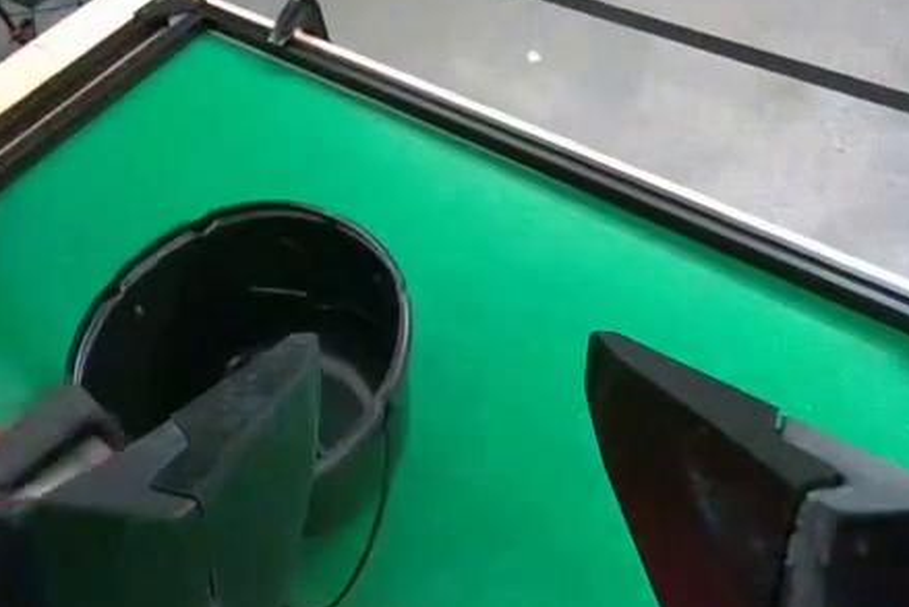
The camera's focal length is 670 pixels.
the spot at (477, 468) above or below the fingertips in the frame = below
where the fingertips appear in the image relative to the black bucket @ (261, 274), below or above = below
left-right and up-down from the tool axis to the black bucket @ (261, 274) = left 99 mm, then down 110 mm
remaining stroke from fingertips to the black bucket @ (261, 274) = 296 mm
